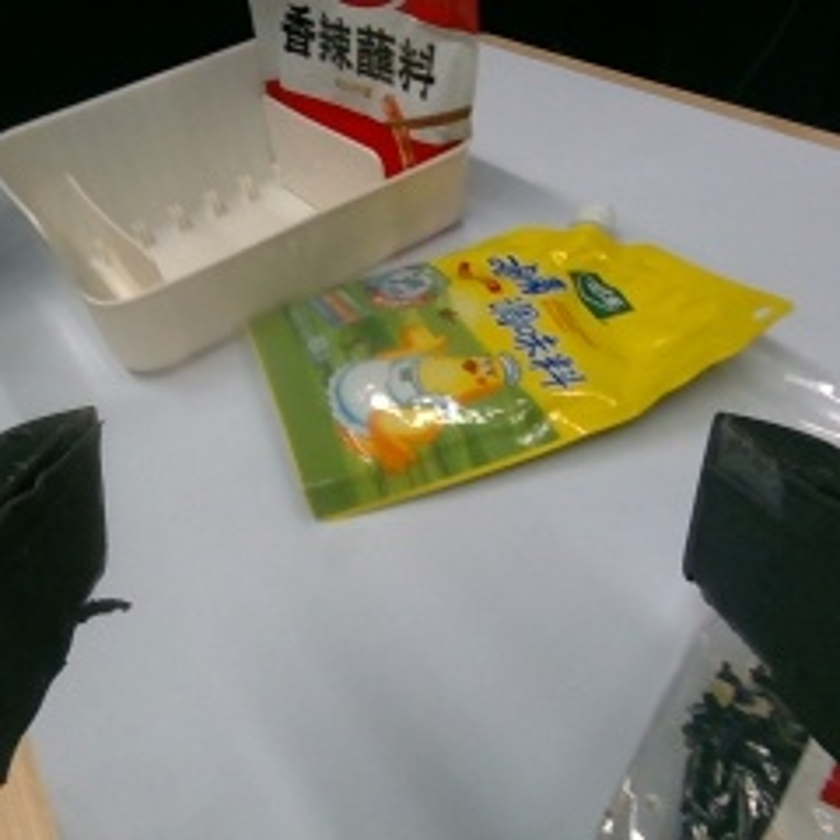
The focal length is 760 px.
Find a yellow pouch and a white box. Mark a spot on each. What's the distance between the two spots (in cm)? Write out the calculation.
Yellow pouch: pixel (474, 358), depth ≈ 31.7 cm
White box: pixel (204, 204), depth ≈ 47.2 cm
Offset in the image plane ≈ 17.4 cm
Depth offset = 47.2 - 31.7 = 15.5 cm
Total distance = sqrt(offset in the image plane^2 + depth offset^2) = sqrt(17.4^2 + 15.5^2) = 23.3 cm
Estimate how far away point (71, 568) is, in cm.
8.1
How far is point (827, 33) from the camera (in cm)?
131.0
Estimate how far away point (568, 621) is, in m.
0.247
